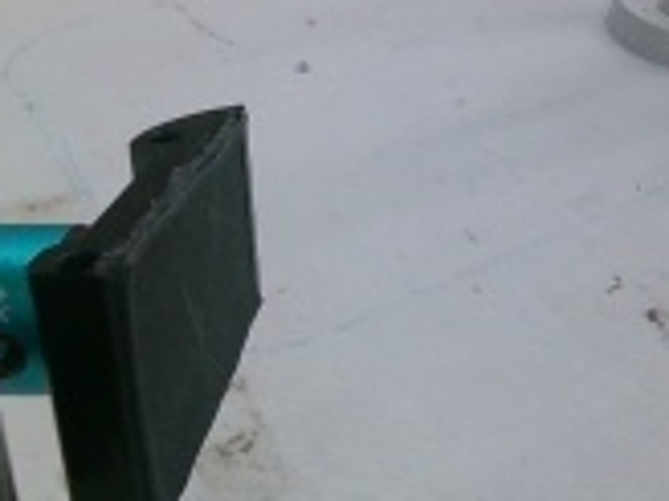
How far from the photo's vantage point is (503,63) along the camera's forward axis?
0.336 m

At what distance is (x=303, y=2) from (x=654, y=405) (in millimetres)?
220

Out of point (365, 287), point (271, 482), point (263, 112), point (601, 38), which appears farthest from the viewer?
point (601, 38)

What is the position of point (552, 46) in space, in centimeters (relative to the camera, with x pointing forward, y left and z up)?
(34.8, -8.9, 8.3)

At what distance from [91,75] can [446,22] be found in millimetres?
140

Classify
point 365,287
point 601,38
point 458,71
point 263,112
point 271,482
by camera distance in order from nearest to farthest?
point 271,482, point 365,287, point 263,112, point 458,71, point 601,38

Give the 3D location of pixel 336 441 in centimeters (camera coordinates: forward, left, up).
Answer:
(21.2, -0.1, -4.4)

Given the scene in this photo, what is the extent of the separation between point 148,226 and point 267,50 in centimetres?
26.1

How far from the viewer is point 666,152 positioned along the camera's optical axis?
30.0 cm

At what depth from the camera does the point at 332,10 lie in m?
0.359

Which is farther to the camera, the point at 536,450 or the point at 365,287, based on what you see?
the point at 365,287

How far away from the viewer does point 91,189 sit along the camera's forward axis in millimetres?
272

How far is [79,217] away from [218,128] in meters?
0.175

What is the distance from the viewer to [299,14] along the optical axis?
1.160ft

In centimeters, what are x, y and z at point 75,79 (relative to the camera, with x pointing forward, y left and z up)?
(31.2, 8.7, 5.9)

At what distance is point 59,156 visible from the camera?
11.08 inches

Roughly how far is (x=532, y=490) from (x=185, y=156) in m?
0.142

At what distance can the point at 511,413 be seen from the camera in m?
0.218

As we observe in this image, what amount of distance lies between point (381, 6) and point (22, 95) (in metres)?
0.145

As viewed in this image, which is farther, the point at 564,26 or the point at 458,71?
the point at 564,26

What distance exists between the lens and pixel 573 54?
34.4cm

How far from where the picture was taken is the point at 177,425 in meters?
0.085

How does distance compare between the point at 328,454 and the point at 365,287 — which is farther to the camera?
the point at 365,287
